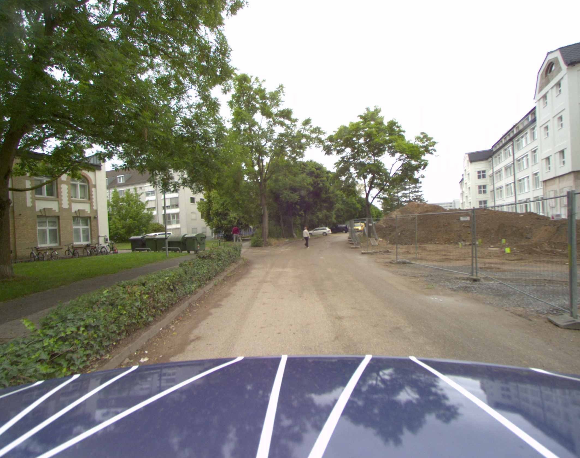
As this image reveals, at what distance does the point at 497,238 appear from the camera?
15.4 meters

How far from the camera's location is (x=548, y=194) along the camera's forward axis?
105 ft

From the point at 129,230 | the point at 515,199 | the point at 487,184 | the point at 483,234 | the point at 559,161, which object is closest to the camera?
the point at 483,234

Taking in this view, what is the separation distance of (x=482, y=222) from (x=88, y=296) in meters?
20.9

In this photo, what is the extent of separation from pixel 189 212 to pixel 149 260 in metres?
37.6

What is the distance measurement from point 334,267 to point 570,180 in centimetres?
3365

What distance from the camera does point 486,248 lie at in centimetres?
1404

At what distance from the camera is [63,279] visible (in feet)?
28.8

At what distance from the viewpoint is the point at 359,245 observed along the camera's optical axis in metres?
19.7

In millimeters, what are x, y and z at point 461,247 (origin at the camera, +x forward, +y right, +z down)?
(15344, 10370, 1123)

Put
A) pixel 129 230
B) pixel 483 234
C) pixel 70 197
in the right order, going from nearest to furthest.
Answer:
pixel 483 234 < pixel 70 197 < pixel 129 230

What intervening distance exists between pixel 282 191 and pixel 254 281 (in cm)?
1697

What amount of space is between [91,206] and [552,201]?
4995cm

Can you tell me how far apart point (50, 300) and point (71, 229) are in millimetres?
17417

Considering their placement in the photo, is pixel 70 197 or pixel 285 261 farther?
pixel 70 197

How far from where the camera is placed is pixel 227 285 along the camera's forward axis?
763cm

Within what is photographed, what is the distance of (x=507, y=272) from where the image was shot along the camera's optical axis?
28.6 feet

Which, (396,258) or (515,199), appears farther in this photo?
(515,199)

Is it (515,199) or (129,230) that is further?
(515,199)

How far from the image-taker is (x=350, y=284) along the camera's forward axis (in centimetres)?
764

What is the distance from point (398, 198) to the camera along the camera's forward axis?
76122mm

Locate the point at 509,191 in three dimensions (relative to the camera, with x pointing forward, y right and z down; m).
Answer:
(53.73, 46.39, -7.85)

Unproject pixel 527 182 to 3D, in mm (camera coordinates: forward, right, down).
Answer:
(45671, 42493, -8280)
